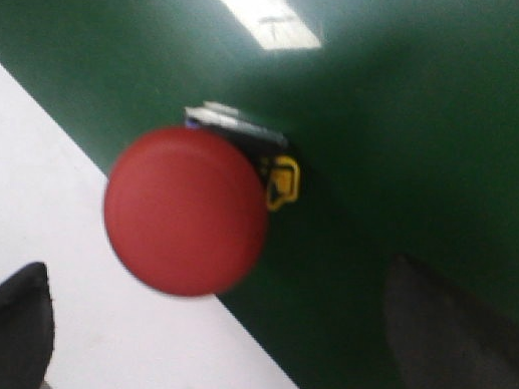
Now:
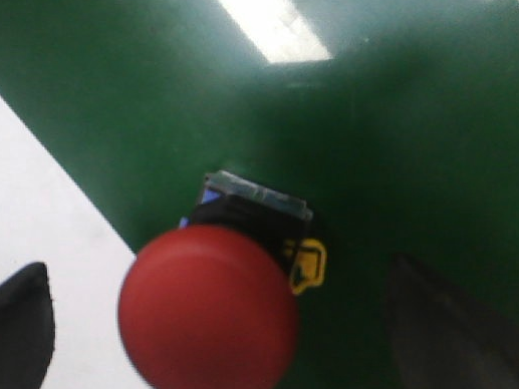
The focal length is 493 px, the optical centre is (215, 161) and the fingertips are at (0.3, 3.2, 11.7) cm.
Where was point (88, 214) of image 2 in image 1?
[94, 187]
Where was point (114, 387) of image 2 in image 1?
[125, 354]
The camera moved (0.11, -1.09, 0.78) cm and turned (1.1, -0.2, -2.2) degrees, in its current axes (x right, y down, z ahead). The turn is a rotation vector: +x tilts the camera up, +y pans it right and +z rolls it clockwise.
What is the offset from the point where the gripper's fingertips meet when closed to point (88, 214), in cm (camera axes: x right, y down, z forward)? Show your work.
In image 1: (94, 187)
Lens distortion: small
Without the rotation = (94, 187) rotated by (-1.1, 0.2, 2.2) degrees = (95, 192)
Shift in y = 192 − 214 = -22 px
Pixels from centre = 192 − 161 = 31 px
Depth = (focal length × move down − pixels from centre × move ahead) ÷ shift = (493 × (-1.09) − 31 × 0.78) ÷ (-22) = (-537.37 − 24.18) ÷ (-22) = -561.55 ÷ (-22) = 25.5 cm
Right of the camera = (x − centre x) × depth ÷ focal length = (88 − 215) × 25.5 ÷ 493 = -6.6 cm
Down from the camera = (y − centre y) × depth ÷ focal length = (214 − 161) × 25.5 ÷ 493 = 2.7 cm
From the fingertips = (right, down, depth) − fingertips = (-6.6, 2.7, 25.5) − (0.3, 3.2, 11.7) = (-6.9, -0.5, 13.8) cm
If I closed now, would that point be between the fingertips? no
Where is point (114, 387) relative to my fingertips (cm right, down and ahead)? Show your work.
In image 1: (125, 354)
Lens distortion: small
Without the rotation = (125, 354) rotated by (-1.1, 0.2, 2.2) degrees = (119, 361)
Shift in y = 361 − 387 = -26 px
Pixels from centre = 361 − 161 = 200 px
Depth = (focal length × move down − pixels from centre × move ahead) ÷ shift = (493 × (-1.09) − 200 × 0.78) ÷ (-26) = (-537.37 − 156) ÷ (-26) = -693.37 ÷ (-26) = 26.7 cm
Right of the camera ≈ -5.4 cm
Down from the camera ≈ 12.1 cm
From the fingertips = (right, down, depth) − fingertips = (-5.4, 12.1, 26.7) − (0.3, 3.2, 11.7) = (-5.7, 8.9, 15.0) cm
If I closed now, would that point be between the fingertips? no
